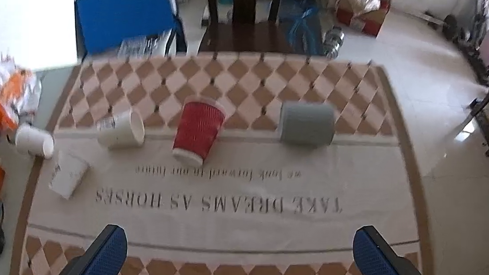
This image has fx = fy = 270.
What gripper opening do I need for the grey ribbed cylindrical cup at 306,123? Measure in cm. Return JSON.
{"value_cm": 10.6}

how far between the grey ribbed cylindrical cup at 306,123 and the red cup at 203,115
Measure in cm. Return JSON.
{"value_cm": 19.6}

